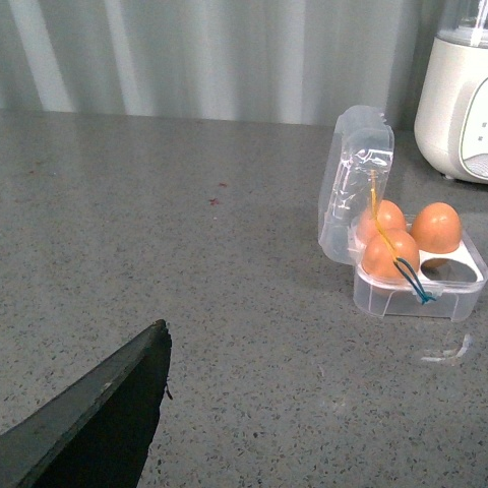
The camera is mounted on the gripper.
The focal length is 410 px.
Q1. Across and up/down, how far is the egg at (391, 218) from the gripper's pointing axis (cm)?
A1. Move 6.6 centimetres right and 7.1 centimetres down.

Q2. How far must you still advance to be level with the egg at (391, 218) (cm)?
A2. 21.7 centimetres along the approach axis.

